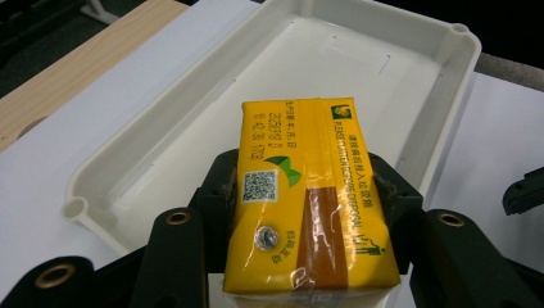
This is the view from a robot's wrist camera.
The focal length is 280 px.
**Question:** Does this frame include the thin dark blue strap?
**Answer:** No.

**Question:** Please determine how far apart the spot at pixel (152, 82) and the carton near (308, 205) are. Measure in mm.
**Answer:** 260 millimetres.

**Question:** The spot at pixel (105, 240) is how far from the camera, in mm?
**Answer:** 164 millimetres.

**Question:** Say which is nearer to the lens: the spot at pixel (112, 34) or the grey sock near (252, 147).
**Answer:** No grey sock visible.

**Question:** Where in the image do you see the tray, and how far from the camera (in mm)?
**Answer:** (416, 135), 236 millimetres

